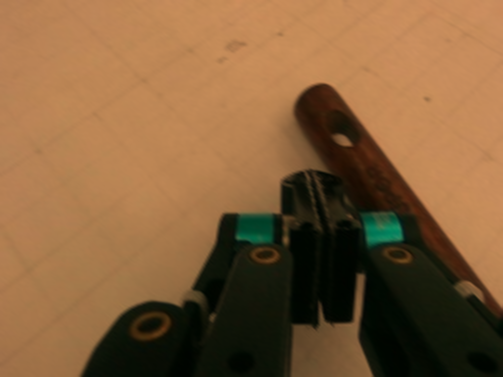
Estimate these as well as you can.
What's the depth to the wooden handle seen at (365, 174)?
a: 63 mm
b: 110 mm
b
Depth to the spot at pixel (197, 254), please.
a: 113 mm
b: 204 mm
a
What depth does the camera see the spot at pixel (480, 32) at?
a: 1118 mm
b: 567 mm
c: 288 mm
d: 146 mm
d
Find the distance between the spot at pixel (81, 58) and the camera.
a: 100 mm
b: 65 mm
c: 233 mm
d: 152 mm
d
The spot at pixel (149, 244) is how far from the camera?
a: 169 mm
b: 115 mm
b
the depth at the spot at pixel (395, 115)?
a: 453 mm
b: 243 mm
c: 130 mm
c
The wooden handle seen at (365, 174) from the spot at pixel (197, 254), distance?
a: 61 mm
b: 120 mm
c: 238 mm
a
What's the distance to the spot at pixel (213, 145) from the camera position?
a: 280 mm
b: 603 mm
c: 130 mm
c
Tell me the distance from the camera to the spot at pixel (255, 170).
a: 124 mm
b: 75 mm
a
